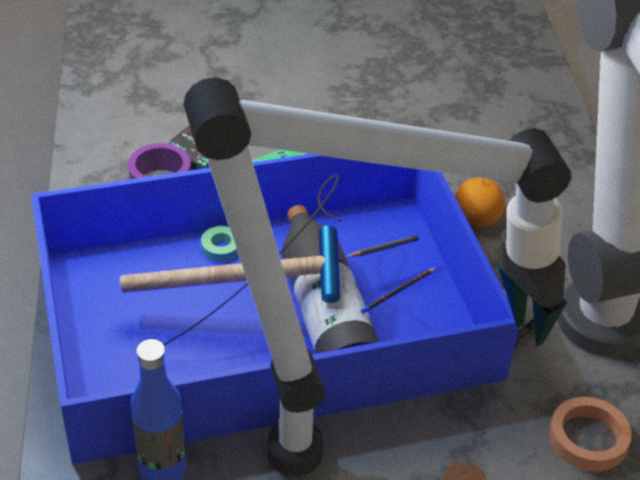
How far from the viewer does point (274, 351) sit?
135.8 centimetres

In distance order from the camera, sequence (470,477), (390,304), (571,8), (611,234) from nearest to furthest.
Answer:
(470,477), (611,234), (390,304), (571,8)

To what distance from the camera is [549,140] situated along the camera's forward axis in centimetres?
124.9

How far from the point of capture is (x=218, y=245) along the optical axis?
5.930ft

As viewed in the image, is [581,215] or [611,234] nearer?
[611,234]

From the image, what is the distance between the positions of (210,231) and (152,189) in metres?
0.116

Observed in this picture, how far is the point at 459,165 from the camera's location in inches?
47.29

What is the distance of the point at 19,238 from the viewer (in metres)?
2.897

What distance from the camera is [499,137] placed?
202.8 centimetres

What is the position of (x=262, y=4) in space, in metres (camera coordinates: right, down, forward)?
(-0.113, -0.463, 2.309)

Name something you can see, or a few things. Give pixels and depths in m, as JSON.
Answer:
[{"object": "pencil", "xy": [385, 246], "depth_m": 1.728}]

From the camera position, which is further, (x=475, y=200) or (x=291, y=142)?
(x=475, y=200)

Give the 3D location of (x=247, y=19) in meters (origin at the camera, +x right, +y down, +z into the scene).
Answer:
(-0.140, -0.426, 2.269)

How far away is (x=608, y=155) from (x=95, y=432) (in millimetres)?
749

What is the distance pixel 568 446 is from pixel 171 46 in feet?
3.599

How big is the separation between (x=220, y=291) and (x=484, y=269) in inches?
15.43

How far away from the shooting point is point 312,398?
1.411m

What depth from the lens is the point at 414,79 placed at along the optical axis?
7.032ft
